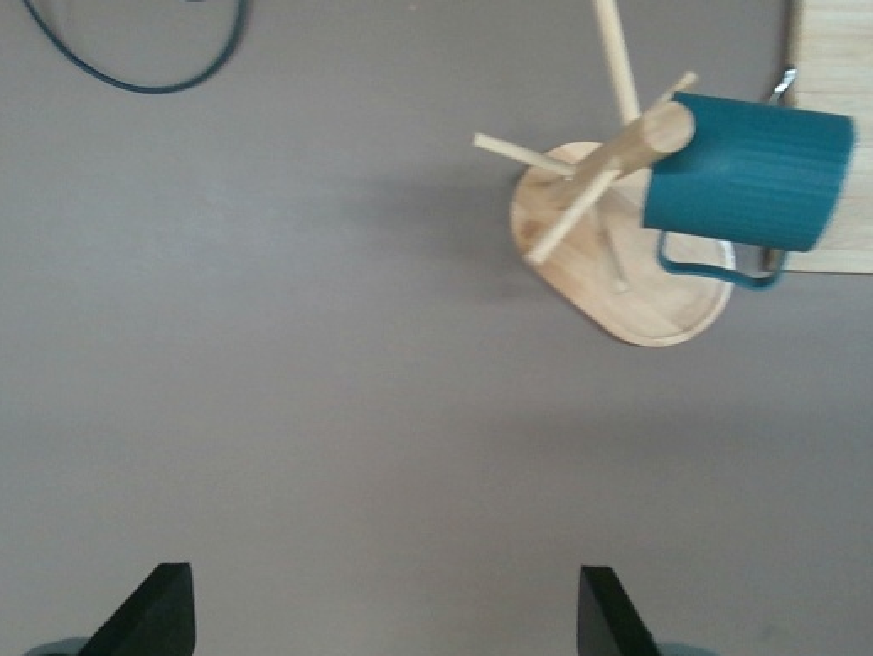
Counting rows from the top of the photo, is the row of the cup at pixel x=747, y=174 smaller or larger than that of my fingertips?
Smaller.
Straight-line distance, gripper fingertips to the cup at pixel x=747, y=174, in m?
0.304 m.
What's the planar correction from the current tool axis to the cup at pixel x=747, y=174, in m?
Right: 0.181 m and up: 0.144 m.
